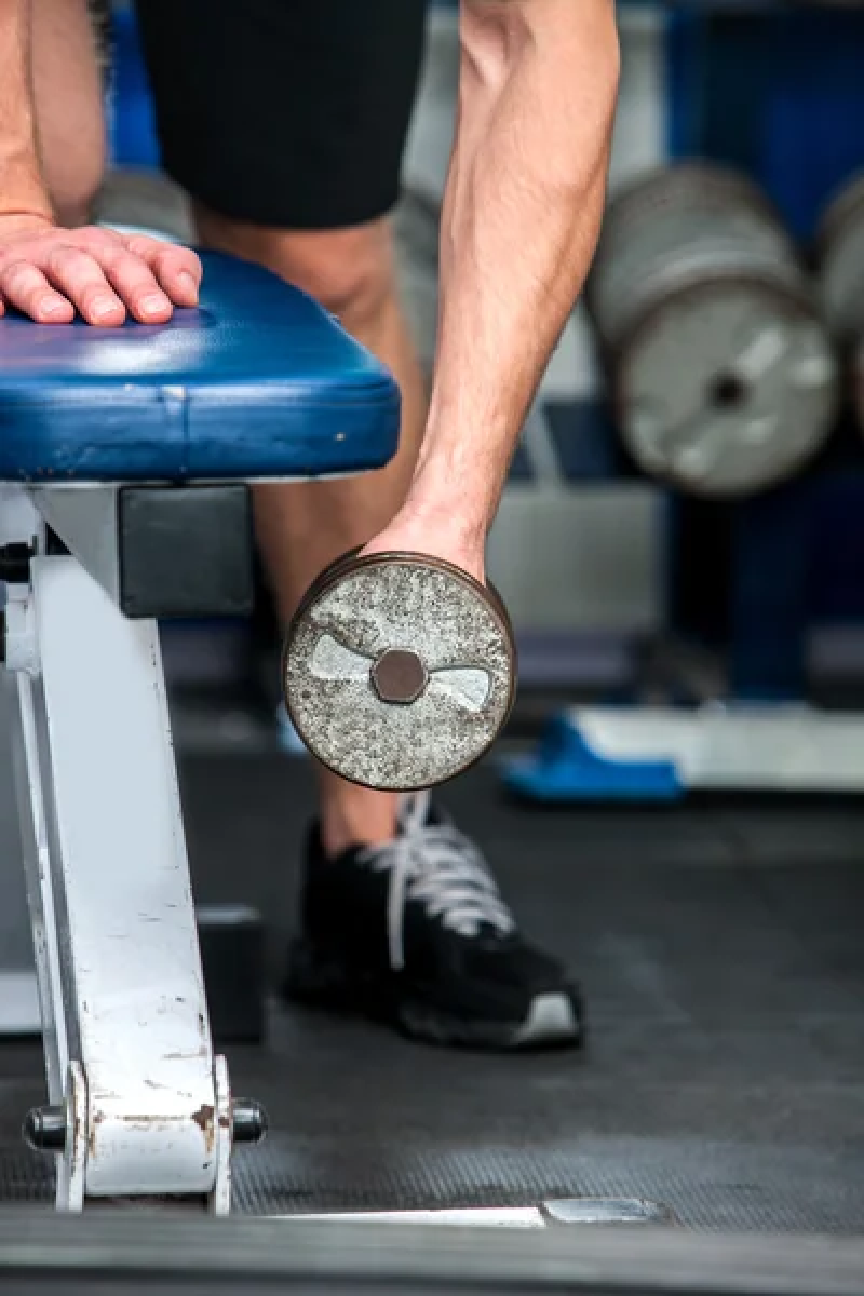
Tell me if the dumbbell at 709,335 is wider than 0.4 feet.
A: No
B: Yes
B
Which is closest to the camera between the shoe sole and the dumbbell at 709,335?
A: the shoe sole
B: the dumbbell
A
